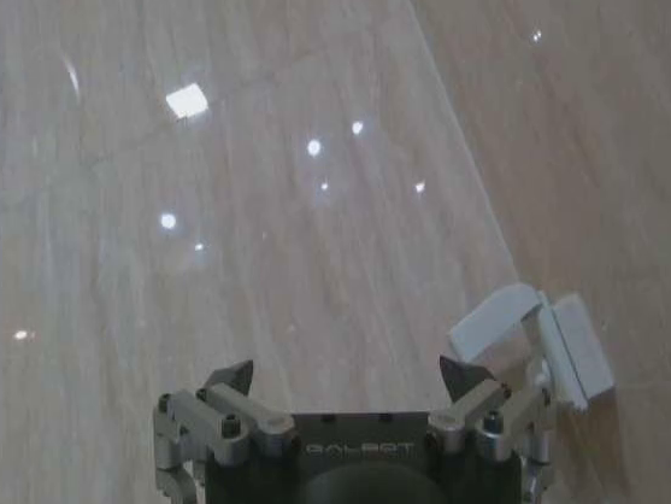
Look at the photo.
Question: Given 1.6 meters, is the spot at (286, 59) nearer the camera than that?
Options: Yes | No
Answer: Yes

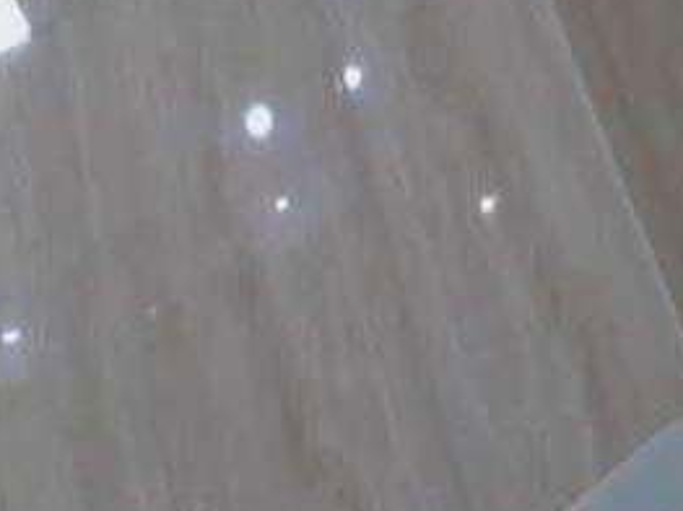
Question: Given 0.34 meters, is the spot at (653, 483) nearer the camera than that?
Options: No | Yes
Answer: No

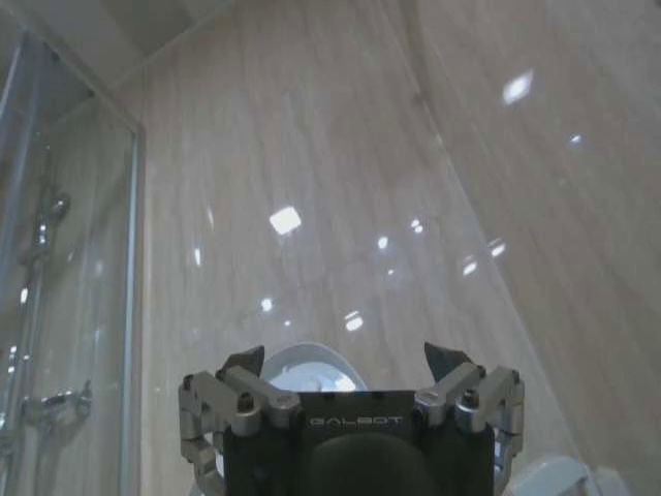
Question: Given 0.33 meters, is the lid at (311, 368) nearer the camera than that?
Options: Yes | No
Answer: No

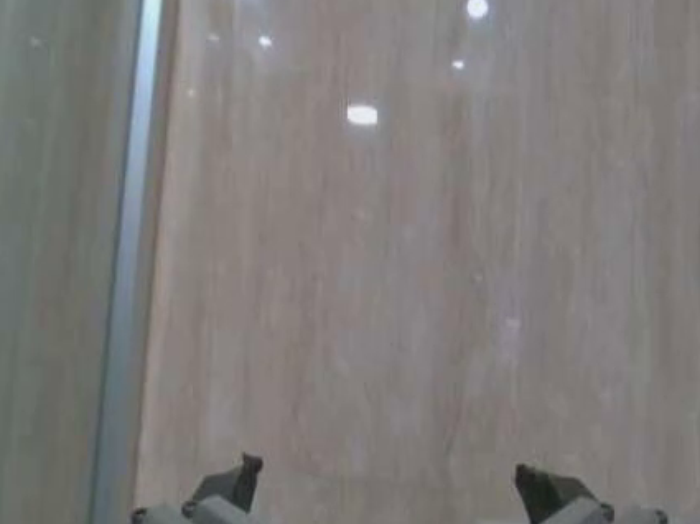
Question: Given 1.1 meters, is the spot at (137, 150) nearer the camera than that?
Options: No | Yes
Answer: Yes

